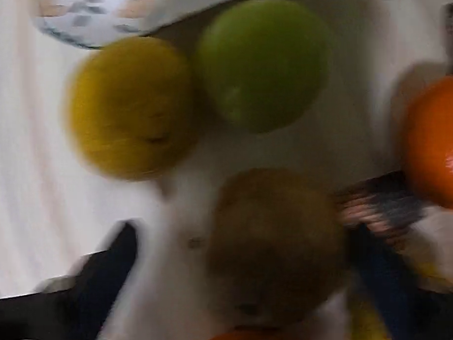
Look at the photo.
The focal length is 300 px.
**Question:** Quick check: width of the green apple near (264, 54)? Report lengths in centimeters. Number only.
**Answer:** 5.1

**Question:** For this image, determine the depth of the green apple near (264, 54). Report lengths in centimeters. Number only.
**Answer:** 10.6

